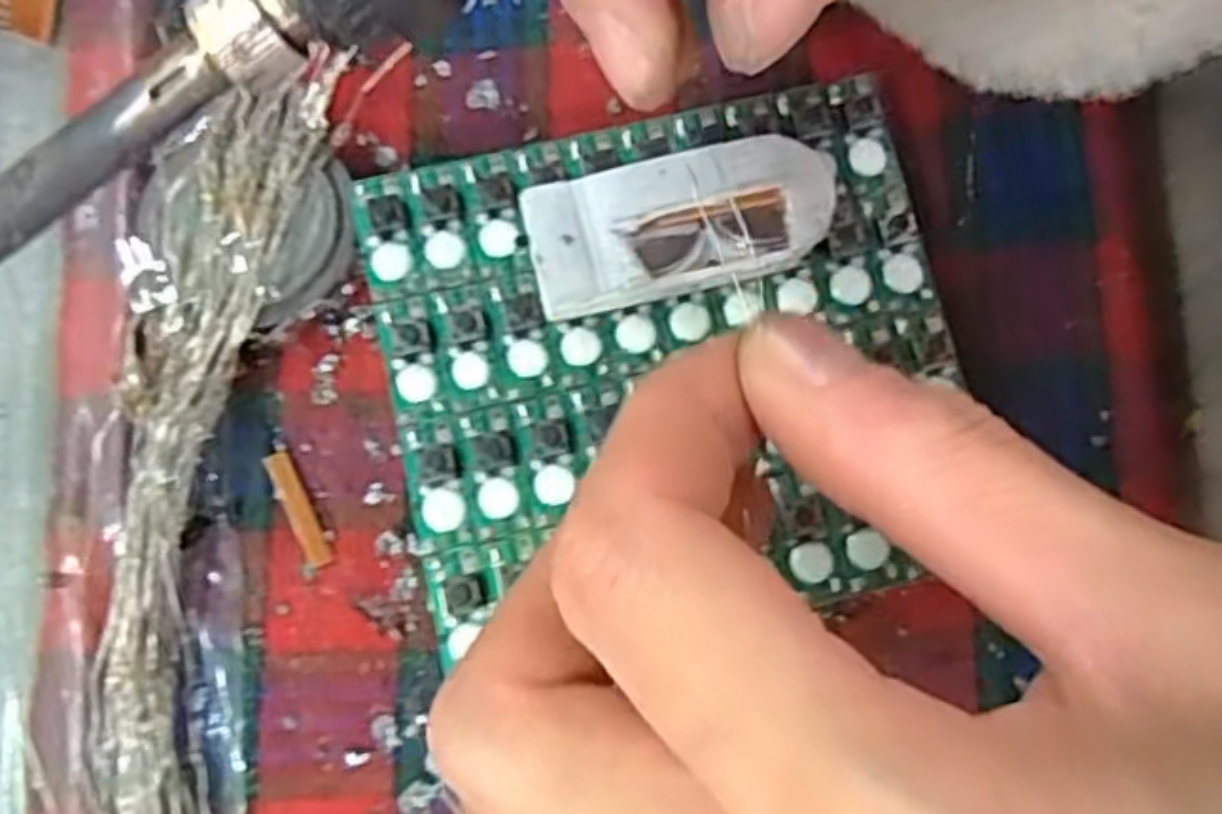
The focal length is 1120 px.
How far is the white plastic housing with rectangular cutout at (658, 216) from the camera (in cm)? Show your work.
Edge pixels: (529, 260), (837, 186)
True size ≈ 5.3 cm
Size in pixels = sqrt((837 - 529)^2 + (260 - 186)^2) = 317 px
Distance from the camera = focal length * true size / size in pixels = 1120 * 5.3 / 317 = 18.7 cm
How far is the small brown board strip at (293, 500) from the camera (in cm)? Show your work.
Edge pixels: (272, 451), (325, 566)
True size ≈ 2.3 cm
Size in pixels = sqrt((325 - 272)^2 + (566 - 451)^2) = 127 px
Distance from the camera = focal length * true size / size in pixels = 1120 * 2.3 / 127 = 20.3 cm
